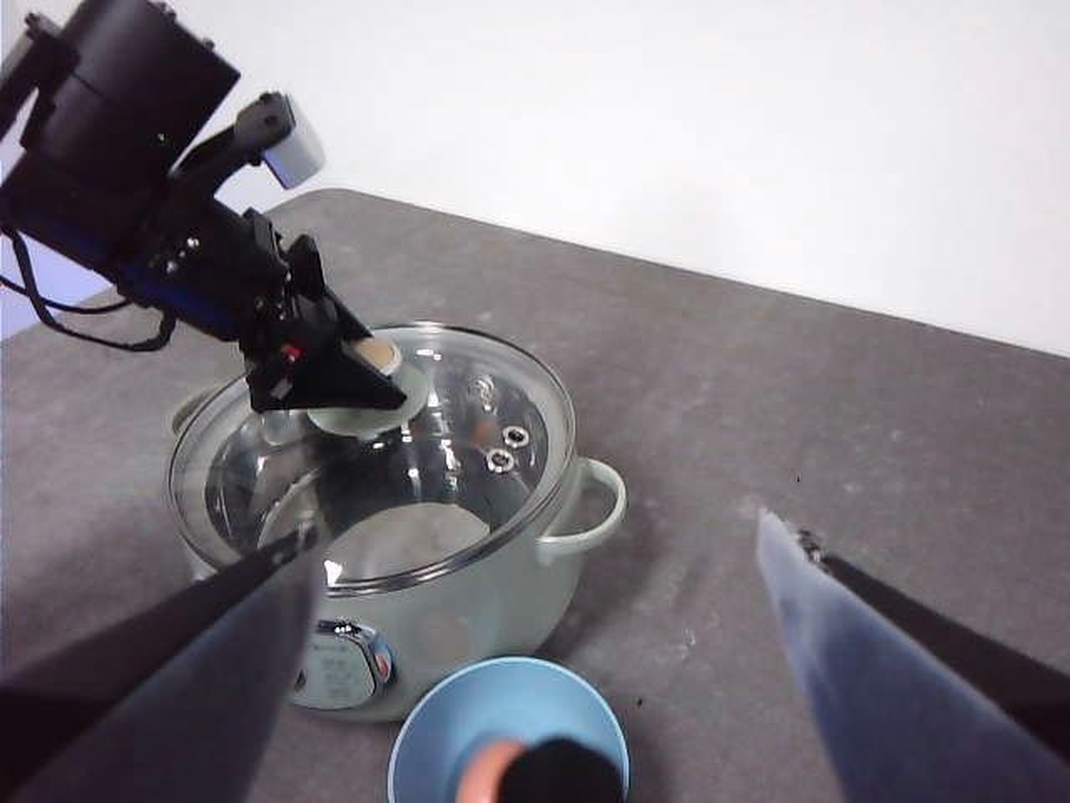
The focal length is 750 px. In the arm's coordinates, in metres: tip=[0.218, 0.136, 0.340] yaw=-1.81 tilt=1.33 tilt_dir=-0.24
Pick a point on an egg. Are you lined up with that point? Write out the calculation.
Egg: pixel (480, 778)
Spot straight below the gripper: below the image
Gap right in the image ≈ -0.029 m
Gap up in the image ≈ 0.120 m
Image right, in the arm's axes = (cos(yaw), sin(yaw)) = (cos(-1.81), sin(-1.81)) = (-0.237, -0.972)
Image up, in the arm's axes = (-sin(yaw), cos(yaw)) = (0.972, -0.237)
Move = gap right × image right + gap up × image up = -0.029 × (-0.237, -0.972) + 0.120 × (0.972, -0.237) = (0.124, 0.000) m
Goal = tip + move = (0.218, 0.136) + (0.124, 0.000) = (0.342, 0.136) m
Distance to move = √(0.124² + 0.000²) = 0.124 m
Lined up (within 0.02 m)? 0.124 ≥ 0.02, so no
